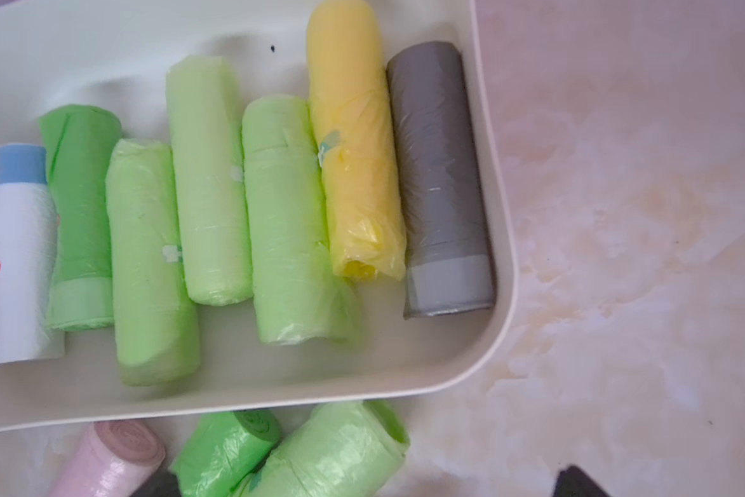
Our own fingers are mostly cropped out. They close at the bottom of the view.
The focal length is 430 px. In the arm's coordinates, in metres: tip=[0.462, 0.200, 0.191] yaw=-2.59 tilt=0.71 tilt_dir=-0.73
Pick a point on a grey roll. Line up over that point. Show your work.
Grey roll: pixel (441, 177)
Going straight down, the gripper lands at: (428, 403)
Error right in the image ≈ 0.015 m
Error up in the image ≈ 0.116 m
Image right, in the arm's axes = (cos(yaw), sin(yaw)) = (cos(-2.59), sin(-2.59)) = (-0.852, -0.524)
Image up, in the arm's axes = (-sin(yaw), cos(yaw)) = (0.524, -0.852)
Move = error right · image right + error up · image up = 0.015 · (-0.852, -0.524) + 0.116 · (0.524, -0.852) = (0.048, -0.107) m
Goal = tip + move = (0.462, 0.200) + (0.048, -0.107) = (0.510, 0.093) m
Length of the move = √(0.048² + (-0.107)²) = 0.117 m
Already lined up (within 0.02 m)? 0.117 ≥ 0.02, so no
